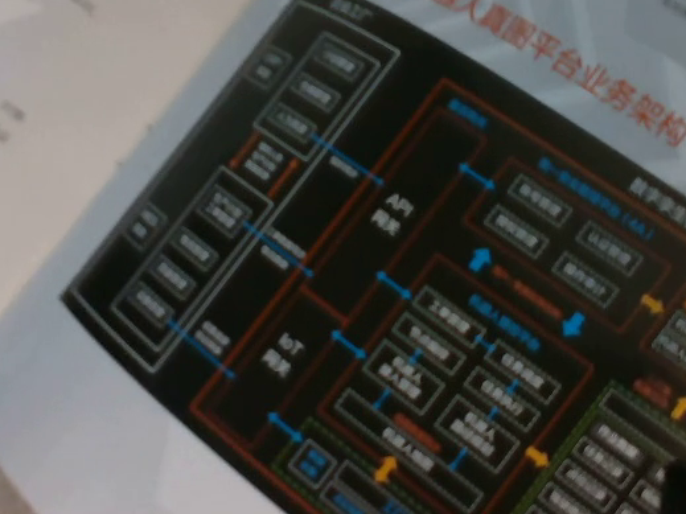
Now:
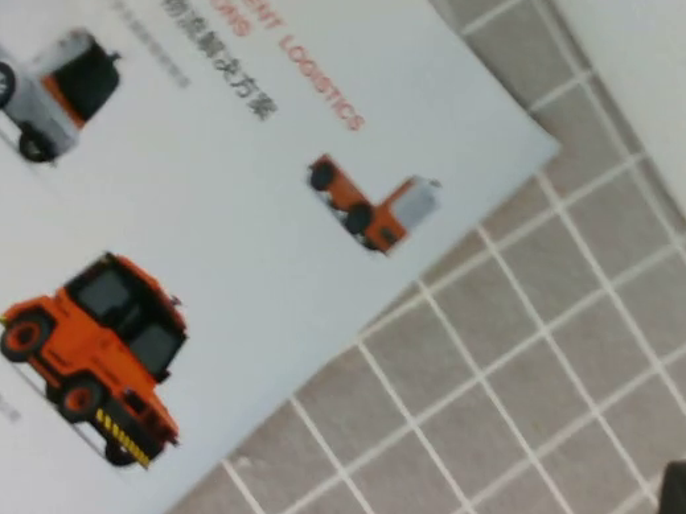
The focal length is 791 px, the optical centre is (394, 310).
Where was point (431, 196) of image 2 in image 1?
out of view
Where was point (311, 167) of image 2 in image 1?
out of view
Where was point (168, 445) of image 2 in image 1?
out of view
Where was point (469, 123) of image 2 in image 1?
out of view
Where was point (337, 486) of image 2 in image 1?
out of view
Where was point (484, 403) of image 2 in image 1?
out of view
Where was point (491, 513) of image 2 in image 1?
out of view
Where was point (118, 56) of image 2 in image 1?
out of view
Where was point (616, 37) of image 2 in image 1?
out of view
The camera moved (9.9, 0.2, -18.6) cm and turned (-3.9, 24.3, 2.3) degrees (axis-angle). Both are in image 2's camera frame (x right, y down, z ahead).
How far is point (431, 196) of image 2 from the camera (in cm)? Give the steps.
Same point in image 1: out of view, so can't triangulate
Estimated depth ≈ 38.1 cm
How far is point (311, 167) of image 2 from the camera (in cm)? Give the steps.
Same point in image 1: out of view, so can't triangulate
Estimated depth ≈ 36.7 cm
